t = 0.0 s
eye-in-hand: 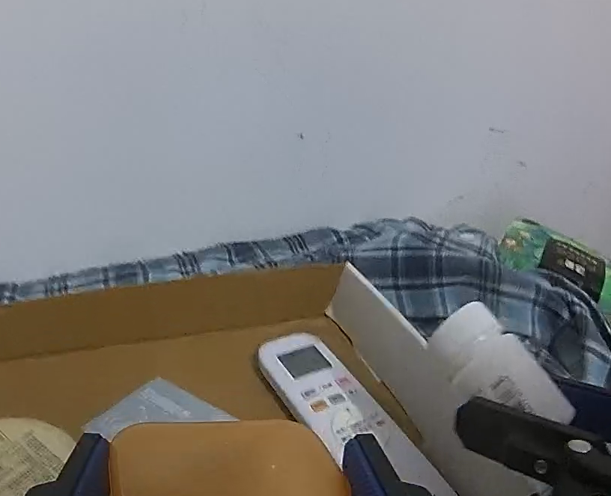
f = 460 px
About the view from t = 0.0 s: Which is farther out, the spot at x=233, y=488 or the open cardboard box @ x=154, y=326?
The open cardboard box @ x=154, y=326 is the more distant one.
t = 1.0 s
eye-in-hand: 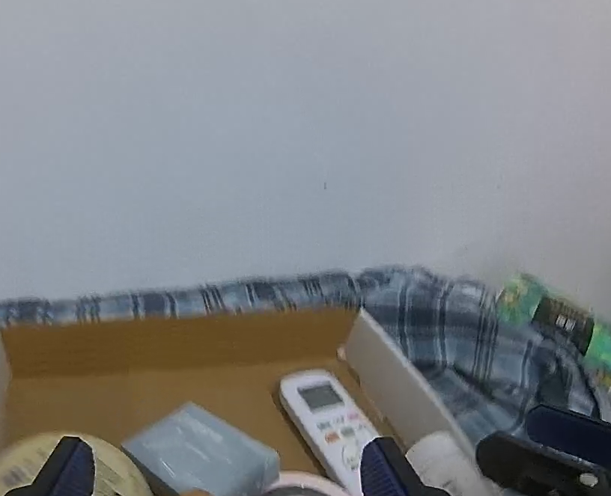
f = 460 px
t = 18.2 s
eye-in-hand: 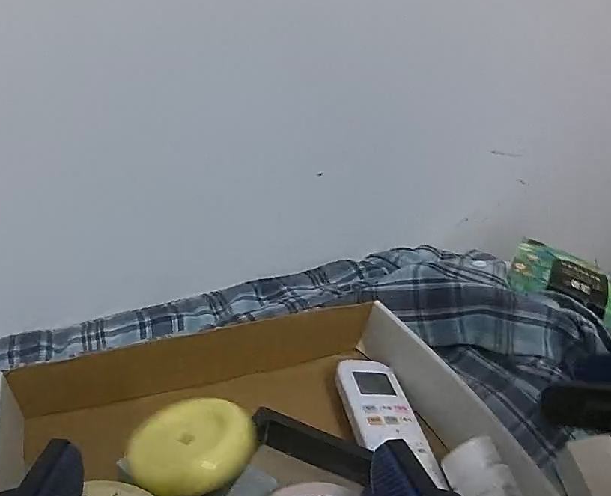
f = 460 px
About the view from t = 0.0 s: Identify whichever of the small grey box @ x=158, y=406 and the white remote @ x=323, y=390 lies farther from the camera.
The white remote is deeper.
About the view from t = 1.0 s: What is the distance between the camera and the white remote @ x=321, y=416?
That's 9.8 inches.
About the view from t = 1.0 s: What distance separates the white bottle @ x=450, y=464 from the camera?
Close to 7.8 inches.
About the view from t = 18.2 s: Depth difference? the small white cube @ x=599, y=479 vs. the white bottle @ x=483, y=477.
by 1.3 inches
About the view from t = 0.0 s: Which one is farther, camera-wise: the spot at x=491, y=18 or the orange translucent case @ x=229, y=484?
It would be the spot at x=491, y=18.
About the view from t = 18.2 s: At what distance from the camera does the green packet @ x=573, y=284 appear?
Roughly 13.8 inches.
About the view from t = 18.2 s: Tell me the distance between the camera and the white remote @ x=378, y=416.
It's roughly 9.5 inches from the lens.
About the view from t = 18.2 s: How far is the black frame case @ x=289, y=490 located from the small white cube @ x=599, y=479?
I get 7.8 inches.
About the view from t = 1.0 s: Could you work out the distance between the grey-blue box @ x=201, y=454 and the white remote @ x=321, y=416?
approx 3.3 inches
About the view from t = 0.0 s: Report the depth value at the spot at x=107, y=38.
I'd estimate 9.9 inches.
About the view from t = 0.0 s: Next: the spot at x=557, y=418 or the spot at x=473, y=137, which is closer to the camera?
The spot at x=557, y=418 is the nearer one.
